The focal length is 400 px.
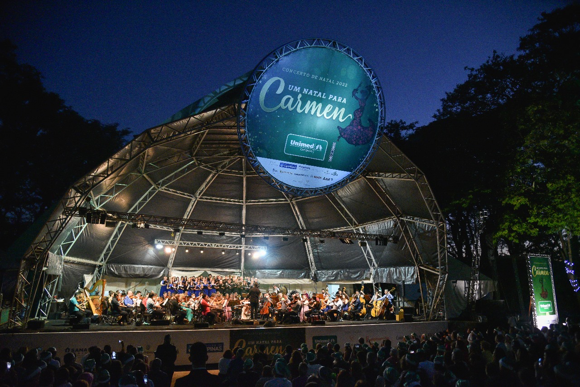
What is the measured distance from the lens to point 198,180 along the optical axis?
852 inches

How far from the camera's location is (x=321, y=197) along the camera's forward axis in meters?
22.5

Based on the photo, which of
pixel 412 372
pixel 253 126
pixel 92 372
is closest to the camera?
pixel 412 372

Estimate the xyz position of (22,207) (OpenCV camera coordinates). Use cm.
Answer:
(-1933, 100, 2884)

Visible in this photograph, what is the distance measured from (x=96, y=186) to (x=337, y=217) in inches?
514

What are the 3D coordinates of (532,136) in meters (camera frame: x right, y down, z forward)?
(12.19, -2.88, 20.09)

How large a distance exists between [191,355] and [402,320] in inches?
616

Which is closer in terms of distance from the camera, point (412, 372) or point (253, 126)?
point (412, 372)

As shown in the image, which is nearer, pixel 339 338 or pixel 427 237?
pixel 339 338

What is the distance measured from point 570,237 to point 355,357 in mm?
19304

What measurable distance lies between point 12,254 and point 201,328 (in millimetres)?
7932

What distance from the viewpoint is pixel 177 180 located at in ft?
69.2

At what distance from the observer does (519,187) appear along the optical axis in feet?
68.6

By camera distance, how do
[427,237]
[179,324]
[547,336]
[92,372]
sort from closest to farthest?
1. [92,372]
2. [547,336]
3. [179,324]
4. [427,237]

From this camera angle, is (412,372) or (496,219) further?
(496,219)

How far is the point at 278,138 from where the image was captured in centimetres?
1333

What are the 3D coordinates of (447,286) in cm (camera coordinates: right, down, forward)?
(841, 497, 2131)

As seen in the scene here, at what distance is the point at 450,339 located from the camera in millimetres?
9633

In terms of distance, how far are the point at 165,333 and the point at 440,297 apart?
41.2 ft

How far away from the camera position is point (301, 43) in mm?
12828

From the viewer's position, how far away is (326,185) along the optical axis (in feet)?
47.9

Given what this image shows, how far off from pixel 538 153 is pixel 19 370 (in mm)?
22277

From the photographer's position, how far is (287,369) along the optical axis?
4.99m
